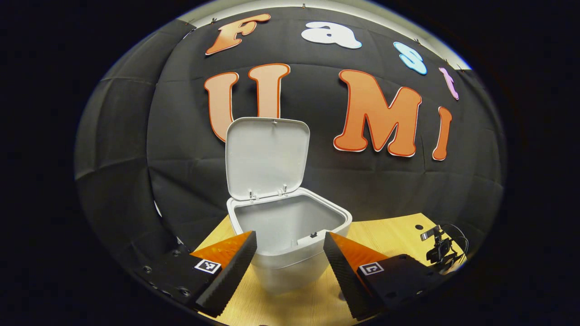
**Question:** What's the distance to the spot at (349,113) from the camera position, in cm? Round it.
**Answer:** The camera is 40 cm from the spot at (349,113).

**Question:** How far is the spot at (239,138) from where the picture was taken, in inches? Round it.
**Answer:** The spot at (239,138) sits about 11 in away.

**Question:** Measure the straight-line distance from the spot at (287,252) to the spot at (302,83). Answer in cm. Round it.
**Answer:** I get 48 cm.

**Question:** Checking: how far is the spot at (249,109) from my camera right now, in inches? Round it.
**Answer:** I'd say 16 in.

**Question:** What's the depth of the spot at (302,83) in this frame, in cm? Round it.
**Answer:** 38 cm or so.

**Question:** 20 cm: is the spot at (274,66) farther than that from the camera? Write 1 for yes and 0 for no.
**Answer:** 1

